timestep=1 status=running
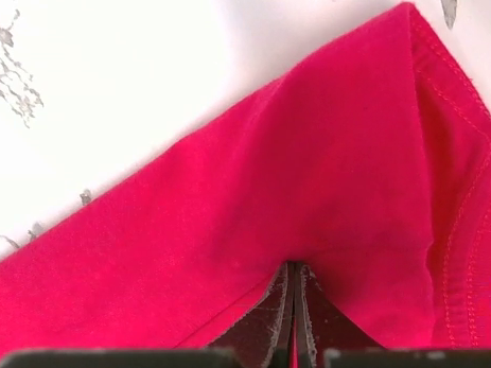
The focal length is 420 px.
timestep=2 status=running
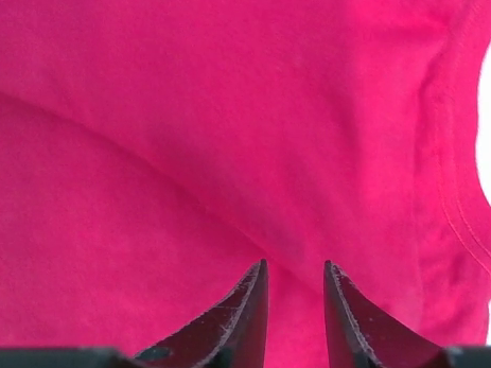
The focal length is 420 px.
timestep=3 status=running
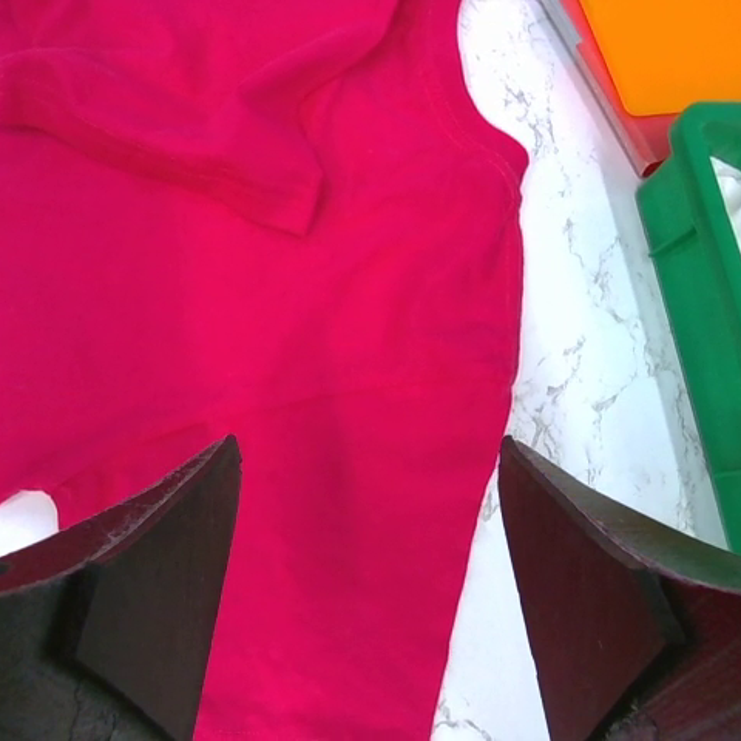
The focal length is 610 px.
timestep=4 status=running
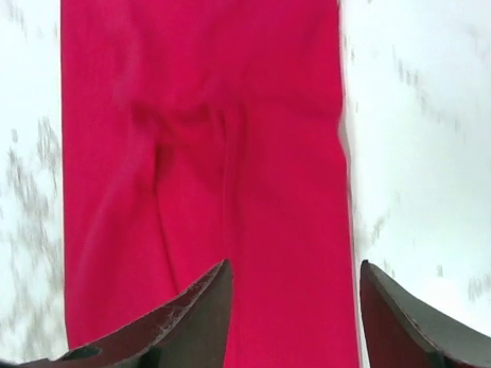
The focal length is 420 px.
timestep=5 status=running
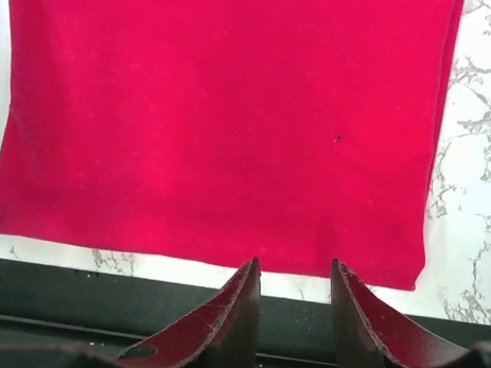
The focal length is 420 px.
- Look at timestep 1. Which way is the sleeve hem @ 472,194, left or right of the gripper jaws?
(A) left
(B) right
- (B) right
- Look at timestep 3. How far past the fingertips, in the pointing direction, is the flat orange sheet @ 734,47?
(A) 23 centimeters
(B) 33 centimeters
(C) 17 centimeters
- (B) 33 centimeters
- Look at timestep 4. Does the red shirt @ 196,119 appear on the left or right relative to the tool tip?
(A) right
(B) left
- (B) left
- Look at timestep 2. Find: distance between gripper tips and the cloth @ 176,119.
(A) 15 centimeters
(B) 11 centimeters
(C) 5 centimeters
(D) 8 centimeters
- (D) 8 centimeters
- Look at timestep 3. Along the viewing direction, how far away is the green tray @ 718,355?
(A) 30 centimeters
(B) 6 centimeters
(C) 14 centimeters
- (A) 30 centimeters
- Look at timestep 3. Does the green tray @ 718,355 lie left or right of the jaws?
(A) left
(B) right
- (B) right
